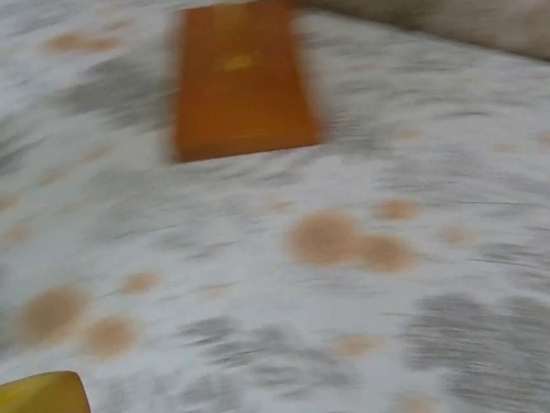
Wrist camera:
Operator: Compute the depth difference, the surface at column 97, row 243 minus the surface at column 508, row 352. Use centimeters. Round it.
Robot: 8 cm
Operator: Compute the depth difference, the surface at column 77, row 319 minus the surface at column 522, row 334. Use centimeters. Round it.
Robot: 4 cm
Operator: Compute the depth difference, the surface at column 81, row 244 minus the surface at column 535, row 336. Use centimeters. Round it.
Robot: 8 cm
Operator: Quick check: how far is the surface at column 77, row 319 from the surface at column 522, row 334? Use centimeters. Round it.
Robot: 26 cm
Operator: how far away is the surface at column 246, row 194 from the camera in this shot
Use centimeters. Round it.
Robot: 37 cm
Operator: So how far is the surface at column 246, row 194 from the surface at column 535, row 336? Use centimeters. Round it.
Robot: 21 cm
